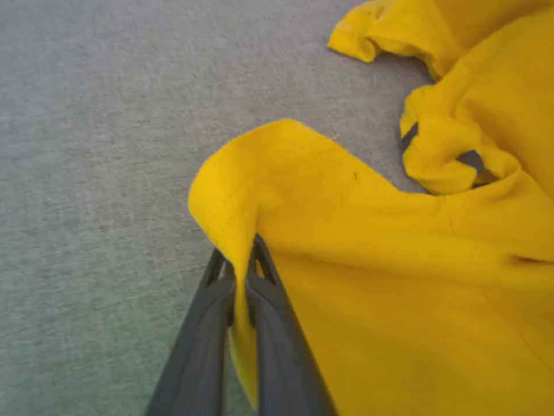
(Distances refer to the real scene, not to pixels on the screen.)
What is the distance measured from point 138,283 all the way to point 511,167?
16.5 centimetres

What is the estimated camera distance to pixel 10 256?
98 millimetres

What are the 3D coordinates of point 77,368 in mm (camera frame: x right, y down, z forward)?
(-68, 55, 91)

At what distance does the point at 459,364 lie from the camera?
0.110m

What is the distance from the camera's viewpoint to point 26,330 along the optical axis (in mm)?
91

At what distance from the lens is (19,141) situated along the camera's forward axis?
11.5 centimetres

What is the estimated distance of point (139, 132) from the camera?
127 mm

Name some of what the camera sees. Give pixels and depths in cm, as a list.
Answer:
- garment [432,289]: 11.9 cm

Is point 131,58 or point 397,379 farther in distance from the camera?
point 131,58

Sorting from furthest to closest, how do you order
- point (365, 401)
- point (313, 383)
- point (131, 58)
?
point (131, 58)
point (365, 401)
point (313, 383)

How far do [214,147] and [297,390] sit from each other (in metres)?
0.104

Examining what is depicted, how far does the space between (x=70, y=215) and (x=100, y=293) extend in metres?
0.034

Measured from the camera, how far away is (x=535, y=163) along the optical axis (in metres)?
0.133

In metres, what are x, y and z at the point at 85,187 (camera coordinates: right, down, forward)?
(-0.080, -0.008, 0.112)

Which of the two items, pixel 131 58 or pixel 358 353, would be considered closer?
pixel 358 353

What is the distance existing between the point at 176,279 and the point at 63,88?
114mm

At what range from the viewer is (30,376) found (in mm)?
87

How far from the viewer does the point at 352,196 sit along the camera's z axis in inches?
4.90
